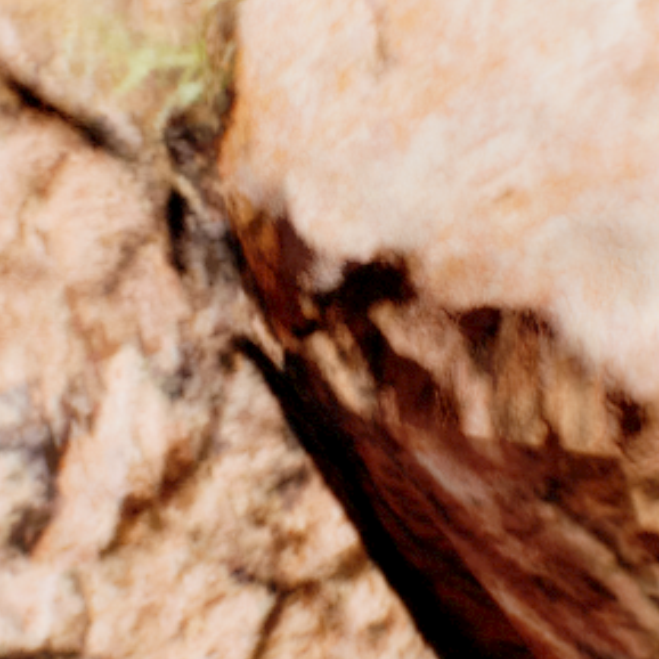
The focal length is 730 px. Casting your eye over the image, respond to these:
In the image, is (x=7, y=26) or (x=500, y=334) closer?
(x=500, y=334)

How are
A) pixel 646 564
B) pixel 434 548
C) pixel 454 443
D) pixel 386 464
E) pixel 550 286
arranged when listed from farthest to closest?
pixel 434 548 → pixel 386 464 → pixel 454 443 → pixel 550 286 → pixel 646 564

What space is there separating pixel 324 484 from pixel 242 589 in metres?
0.97

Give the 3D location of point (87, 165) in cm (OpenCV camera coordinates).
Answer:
(-180, -124, 528)

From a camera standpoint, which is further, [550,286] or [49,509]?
[49,509]

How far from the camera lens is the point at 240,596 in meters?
5.69

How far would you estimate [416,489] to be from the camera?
4.57 metres

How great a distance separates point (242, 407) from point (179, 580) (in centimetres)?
132

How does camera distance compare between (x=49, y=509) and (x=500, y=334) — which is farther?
(x=49, y=509)

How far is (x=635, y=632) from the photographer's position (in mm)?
3830

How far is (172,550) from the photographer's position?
547 centimetres

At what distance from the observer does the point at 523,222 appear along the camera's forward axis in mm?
3777

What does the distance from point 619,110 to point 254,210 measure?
260cm

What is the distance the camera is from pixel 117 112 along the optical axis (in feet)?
17.5

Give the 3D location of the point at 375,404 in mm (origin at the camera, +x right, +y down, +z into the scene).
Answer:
(270, 426, 4464)

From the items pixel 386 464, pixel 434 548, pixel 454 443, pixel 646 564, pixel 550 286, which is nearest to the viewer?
pixel 646 564

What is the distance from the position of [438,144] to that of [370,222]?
0.64 m

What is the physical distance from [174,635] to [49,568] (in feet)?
3.42

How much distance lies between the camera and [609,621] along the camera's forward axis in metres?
3.93

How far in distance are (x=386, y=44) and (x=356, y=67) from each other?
0.25 meters

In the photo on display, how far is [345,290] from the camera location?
458 cm

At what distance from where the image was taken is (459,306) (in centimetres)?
405

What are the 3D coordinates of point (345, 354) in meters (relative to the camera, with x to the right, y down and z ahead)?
(0.10, 0.13, 4.60)
